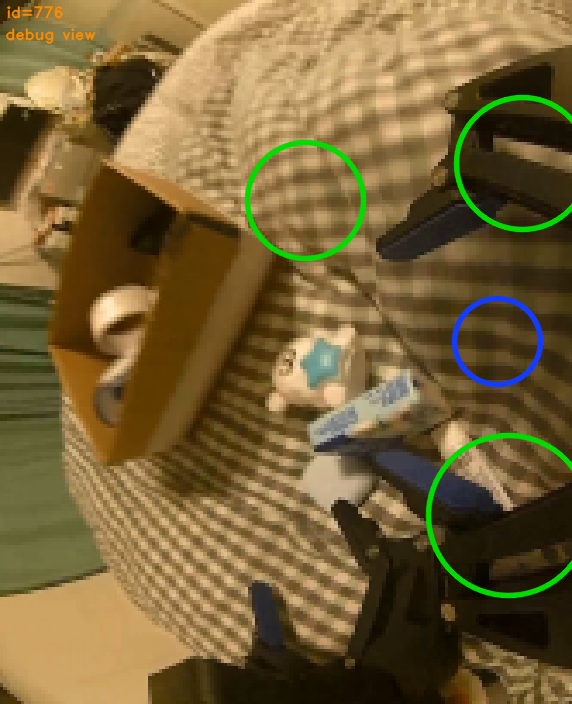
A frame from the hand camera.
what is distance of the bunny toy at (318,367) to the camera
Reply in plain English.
Roughly 16.7 centimetres.
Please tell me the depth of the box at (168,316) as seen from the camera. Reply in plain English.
I'd say 16.4 centimetres.
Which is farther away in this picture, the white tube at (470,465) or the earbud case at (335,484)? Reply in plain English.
The earbud case, I'd say.
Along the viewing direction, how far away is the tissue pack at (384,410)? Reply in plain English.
The depth is 13.4 centimetres.
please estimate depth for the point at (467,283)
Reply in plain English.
Its depth is about 10.5 centimetres.
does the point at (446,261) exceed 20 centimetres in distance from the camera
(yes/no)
No.
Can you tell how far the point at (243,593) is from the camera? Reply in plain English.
Roughly 18.4 centimetres.
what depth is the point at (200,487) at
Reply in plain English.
Estimated at 26.5 centimetres.
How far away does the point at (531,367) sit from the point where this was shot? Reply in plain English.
9.8 centimetres from the camera.
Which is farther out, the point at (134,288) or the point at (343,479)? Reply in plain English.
Probably the point at (134,288).
